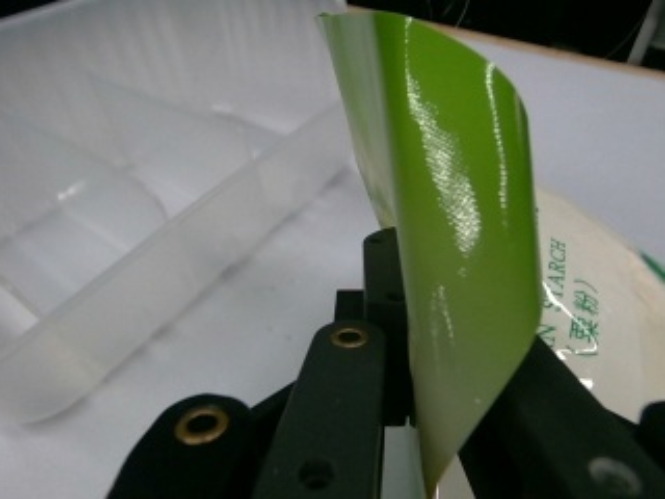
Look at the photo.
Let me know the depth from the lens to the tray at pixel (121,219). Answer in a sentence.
The photo places the tray at pixel (121,219) at a depth of 24.8 cm.
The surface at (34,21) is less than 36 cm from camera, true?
yes
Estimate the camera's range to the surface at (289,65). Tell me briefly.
The surface at (289,65) sits 27.7 cm from the camera.
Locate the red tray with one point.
This image doesn't seem to have a red tray in it.
